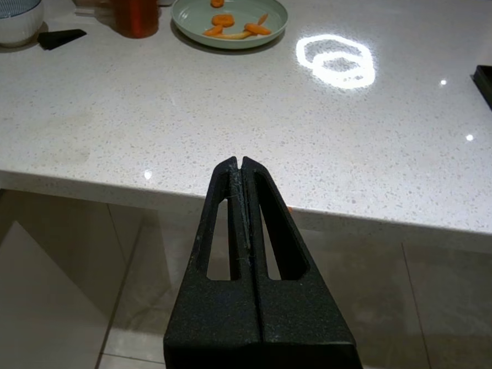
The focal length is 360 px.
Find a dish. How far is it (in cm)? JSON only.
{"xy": [249, 3], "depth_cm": 67.0}
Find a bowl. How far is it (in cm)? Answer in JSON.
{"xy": [3, 22], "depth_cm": 51.2}
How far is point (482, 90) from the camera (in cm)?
52.2
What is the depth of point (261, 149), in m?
0.440
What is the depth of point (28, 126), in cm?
45.3
